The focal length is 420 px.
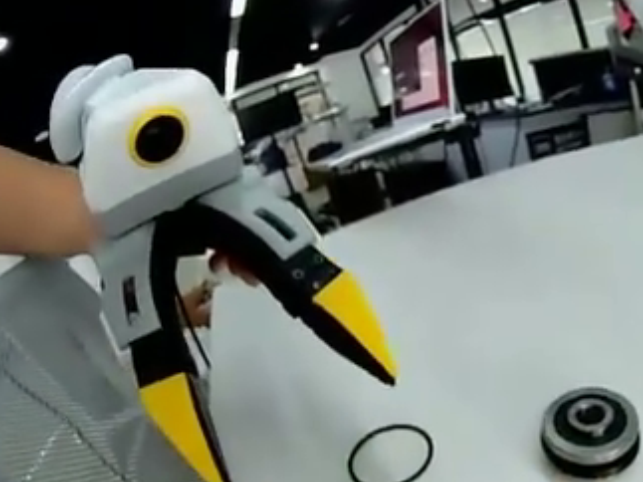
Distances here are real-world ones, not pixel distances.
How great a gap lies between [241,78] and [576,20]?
3.564 metres

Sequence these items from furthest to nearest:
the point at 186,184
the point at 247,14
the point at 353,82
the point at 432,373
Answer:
the point at 353,82 → the point at 247,14 → the point at 432,373 → the point at 186,184

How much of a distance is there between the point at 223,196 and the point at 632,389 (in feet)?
0.712

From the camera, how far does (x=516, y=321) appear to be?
9.32 inches

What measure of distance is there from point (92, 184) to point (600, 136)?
7.541ft

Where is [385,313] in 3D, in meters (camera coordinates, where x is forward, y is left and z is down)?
(0.315, -0.048, 0.055)

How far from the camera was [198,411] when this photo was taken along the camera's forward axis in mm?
143

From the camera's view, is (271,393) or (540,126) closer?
(271,393)

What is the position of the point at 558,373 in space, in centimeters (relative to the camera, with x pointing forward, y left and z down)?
(17.9, -11.8, 6.4)

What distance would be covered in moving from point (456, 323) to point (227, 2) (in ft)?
12.899

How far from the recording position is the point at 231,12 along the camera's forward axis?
3.510 m

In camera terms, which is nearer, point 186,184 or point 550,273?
point 186,184

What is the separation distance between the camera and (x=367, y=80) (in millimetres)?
4794

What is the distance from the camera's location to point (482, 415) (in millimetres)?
177

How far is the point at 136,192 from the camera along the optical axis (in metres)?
0.173

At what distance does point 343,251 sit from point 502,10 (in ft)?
13.258

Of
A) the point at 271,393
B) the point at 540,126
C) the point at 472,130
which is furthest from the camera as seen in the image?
the point at 540,126

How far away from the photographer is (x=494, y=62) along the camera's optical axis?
2413 millimetres

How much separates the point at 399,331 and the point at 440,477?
133 mm

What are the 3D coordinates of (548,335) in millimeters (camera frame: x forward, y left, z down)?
(211, -128, 51)

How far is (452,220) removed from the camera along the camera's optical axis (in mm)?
479

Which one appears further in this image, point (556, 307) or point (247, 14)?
point (247, 14)

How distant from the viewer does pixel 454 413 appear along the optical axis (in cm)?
18.6
